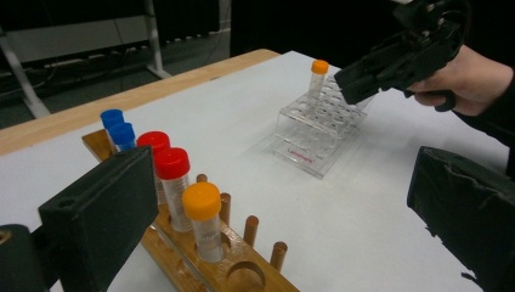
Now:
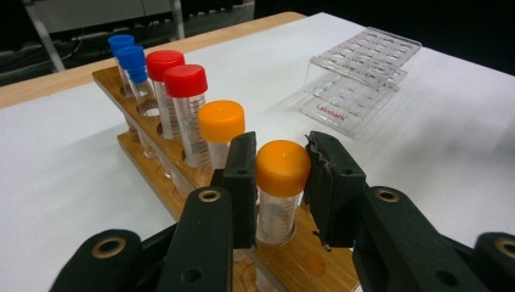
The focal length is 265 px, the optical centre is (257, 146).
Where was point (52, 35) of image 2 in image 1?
[24, 64]
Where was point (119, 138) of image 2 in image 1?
hidden
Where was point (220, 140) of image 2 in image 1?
[202, 219]
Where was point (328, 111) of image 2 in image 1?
[298, 154]
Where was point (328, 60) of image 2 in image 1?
[295, 110]
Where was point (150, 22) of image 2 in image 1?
[126, 49]
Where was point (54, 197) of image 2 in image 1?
hidden
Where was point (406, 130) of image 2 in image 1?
[367, 168]
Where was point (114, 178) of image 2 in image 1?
hidden
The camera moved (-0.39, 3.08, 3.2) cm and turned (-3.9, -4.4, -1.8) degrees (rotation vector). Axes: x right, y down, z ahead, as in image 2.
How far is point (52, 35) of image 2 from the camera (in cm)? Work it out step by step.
In image 1: (24, 64)
Lens distortion: small
Without the rotation = (24, 64) rotated by (3.9, 4.4, 1.8) degrees = (56, 43)
Disparity in y = 43 - 35 = 8 px, too small to triangulate
Estimated depth: about 171.9 cm
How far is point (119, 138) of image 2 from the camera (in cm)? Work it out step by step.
In image 1: hidden, so can't triangulate
Estimated depth: about 26.4 cm
